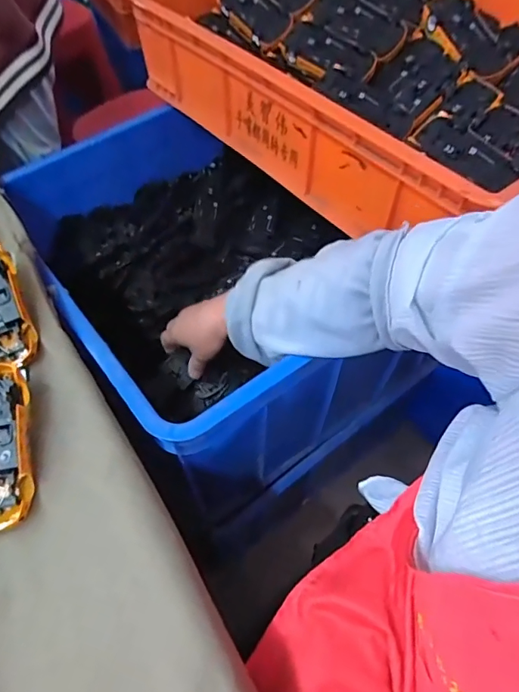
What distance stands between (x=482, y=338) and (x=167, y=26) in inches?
22.69

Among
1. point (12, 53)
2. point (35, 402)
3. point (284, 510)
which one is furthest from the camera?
point (284, 510)

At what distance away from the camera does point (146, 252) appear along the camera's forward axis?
2.289 feet

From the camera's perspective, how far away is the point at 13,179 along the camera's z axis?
2.009 feet

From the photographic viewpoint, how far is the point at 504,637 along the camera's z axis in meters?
0.215

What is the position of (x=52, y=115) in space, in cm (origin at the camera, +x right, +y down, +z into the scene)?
(-38.9, -42.8, 85.2)

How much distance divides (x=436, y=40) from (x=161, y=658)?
708mm

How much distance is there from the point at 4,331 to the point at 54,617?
252 mm

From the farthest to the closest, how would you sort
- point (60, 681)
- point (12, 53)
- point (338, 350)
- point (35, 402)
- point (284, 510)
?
point (284, 510), point (12, 53), point (338, 350), point (35, 402), point (60, 681)

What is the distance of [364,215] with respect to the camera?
50.6cm

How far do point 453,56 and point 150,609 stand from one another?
678mm

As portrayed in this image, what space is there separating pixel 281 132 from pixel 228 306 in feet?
0.721

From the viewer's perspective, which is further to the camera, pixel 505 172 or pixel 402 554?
pixel 505 172

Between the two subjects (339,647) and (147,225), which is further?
(147,225)

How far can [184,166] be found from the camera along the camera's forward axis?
794 mm

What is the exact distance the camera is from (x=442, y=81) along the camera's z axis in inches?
21.59

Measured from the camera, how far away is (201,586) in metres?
0.336

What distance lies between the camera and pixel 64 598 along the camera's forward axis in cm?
28.7

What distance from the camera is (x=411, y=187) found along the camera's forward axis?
43.3 cm

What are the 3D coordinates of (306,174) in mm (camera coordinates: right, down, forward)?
(52, -199, 554)

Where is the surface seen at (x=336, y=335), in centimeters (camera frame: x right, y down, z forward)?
(6.8, -0.8, 42.1)

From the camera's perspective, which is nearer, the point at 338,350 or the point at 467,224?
the point at 467,224

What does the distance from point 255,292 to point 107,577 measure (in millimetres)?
293
